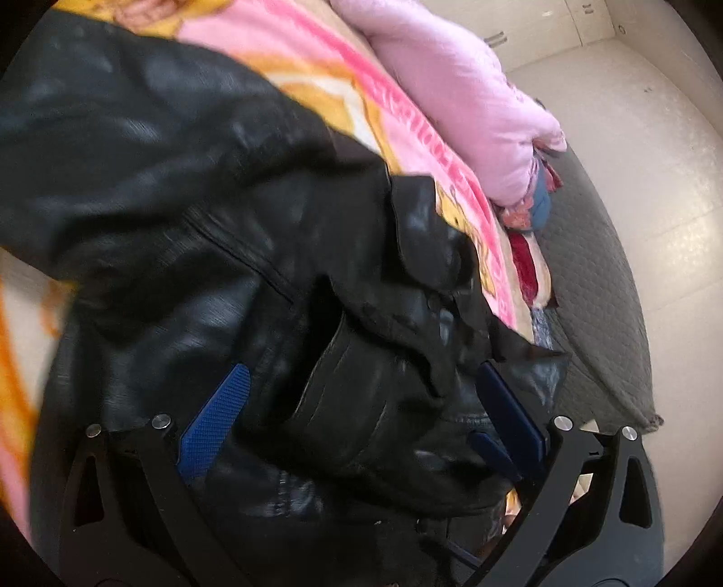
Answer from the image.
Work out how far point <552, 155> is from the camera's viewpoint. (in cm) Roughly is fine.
roughly 88 centimeters

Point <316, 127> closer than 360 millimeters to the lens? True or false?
true

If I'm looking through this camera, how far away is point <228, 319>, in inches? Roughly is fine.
roughly 4 inches

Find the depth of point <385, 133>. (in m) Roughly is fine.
roughly 0.34 meters

